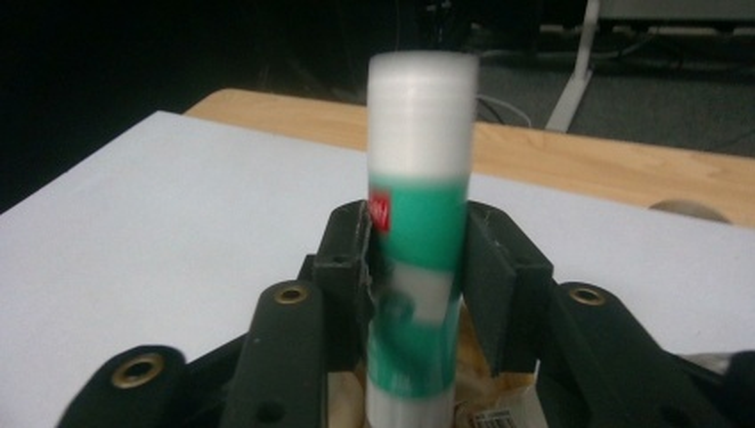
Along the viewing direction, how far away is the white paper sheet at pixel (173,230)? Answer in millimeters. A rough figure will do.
314
